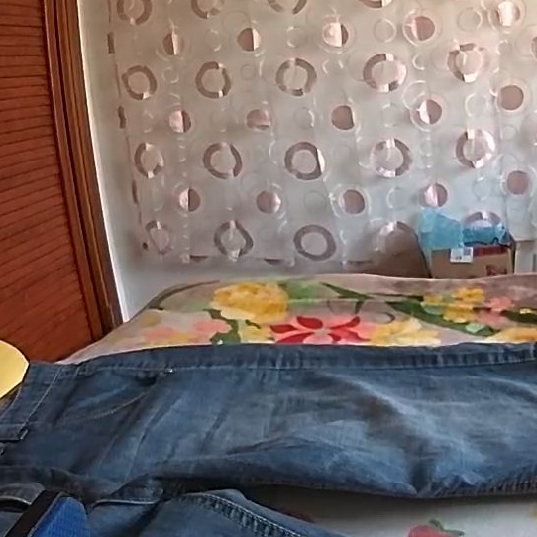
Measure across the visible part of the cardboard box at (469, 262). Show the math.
True span ≈ 27.7 cm
Endpoints: (429, 266), (513, 258)
Apparent span = √((513 - 429)² + (266 - 258)²) = 84 px
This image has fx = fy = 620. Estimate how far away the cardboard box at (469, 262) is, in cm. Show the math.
Distance from the camera = focal length · true span / apparent span = 620 · 27.7 / 84 = 204.5 cm
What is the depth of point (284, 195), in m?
2.23
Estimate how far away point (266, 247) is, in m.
2.31
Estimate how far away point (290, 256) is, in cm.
230.2
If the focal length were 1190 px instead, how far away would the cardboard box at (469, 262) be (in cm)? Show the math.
Distance from the camera = focal length · true span / apparent span = 1190 · 27.7 / 84 = 392.4 cm
